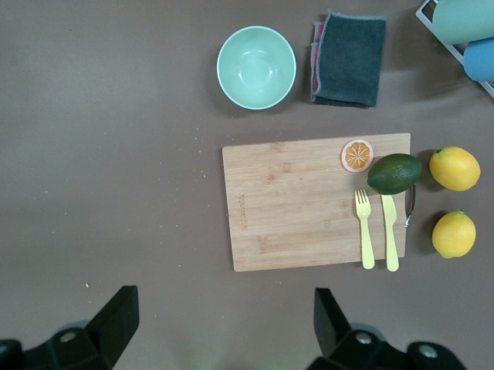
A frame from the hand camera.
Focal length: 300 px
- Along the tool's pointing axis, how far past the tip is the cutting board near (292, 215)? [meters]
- It's 0.38 m.
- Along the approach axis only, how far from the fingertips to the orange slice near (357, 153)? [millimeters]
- 366 mm forward.
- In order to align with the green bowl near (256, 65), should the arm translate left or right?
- The answer is right.
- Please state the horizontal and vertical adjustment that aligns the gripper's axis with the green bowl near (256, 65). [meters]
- The sideways and vertical offset from the gripper's axis to the green bowl near (256, 65) is 0.03 m right and 0.22 m up.
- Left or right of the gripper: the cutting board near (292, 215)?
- Going by the photo, right.
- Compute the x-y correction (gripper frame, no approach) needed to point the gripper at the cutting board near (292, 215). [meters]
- Move the gripper 0.09 m right and 0.04 m down.
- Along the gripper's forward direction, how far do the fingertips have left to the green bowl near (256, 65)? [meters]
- Still 0.35 m.
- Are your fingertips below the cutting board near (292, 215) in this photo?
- Yes.
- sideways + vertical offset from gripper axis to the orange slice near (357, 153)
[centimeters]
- To center the orange slice near (357, 153) on the tool axis, the gripper moves 20 cm right and 7 cm up.
